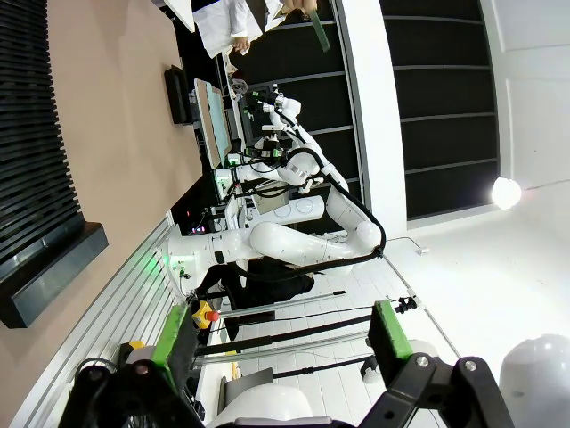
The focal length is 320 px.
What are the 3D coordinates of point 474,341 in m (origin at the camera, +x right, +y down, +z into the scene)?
(2.082, 1.348, 2.940)

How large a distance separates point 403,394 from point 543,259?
529.4 centimetres

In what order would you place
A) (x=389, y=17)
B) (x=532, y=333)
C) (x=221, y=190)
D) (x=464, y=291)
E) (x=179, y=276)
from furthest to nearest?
1. (x=389, y=17)
2. (x=464, y=291)
3. (x=532, y=333)
4. (x=221, y=190)
5. (x=179, y=276)

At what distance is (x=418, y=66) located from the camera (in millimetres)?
4703

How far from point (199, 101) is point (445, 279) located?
3.88m

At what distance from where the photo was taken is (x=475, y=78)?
4780mm

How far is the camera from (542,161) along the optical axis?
4094 millimetres

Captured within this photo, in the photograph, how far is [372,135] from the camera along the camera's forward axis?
4896 mm

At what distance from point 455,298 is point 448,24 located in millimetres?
4548

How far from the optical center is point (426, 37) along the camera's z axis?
178.22 inches

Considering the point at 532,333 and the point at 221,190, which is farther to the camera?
the point at 532,333

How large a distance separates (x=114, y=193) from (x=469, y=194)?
6.46 meters

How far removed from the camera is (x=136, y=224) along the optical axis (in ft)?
1.78

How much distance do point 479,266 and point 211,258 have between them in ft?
14.43

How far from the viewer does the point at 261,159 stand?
3.699ft

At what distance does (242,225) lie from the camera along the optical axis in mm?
2777

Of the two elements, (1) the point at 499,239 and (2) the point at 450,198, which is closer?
(1) the point at 499,239

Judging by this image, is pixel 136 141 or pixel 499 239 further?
pixel 499 239

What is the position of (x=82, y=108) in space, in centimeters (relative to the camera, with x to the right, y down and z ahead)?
(-29.8, -16.3, 39.2)

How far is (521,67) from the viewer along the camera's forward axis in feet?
12.86

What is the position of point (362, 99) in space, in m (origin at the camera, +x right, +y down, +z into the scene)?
(1.215, -1.851, 4.679)

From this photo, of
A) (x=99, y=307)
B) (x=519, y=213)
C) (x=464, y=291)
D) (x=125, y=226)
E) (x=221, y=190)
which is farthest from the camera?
(x=519, y=213)

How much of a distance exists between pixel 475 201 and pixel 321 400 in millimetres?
4917
